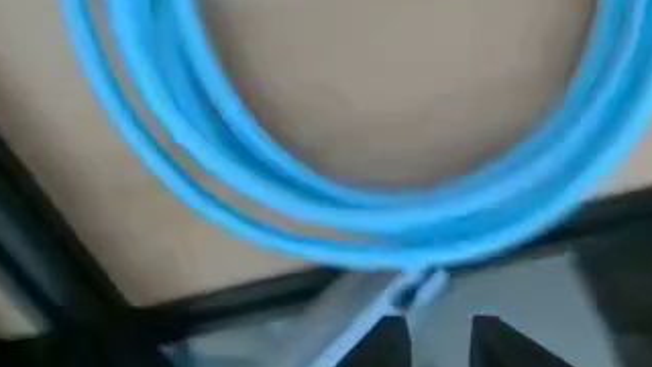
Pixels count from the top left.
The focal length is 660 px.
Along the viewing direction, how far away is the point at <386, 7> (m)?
0.168
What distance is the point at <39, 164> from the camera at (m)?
0.209
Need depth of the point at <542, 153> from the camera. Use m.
0.184
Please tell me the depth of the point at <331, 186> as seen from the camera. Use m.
0.189
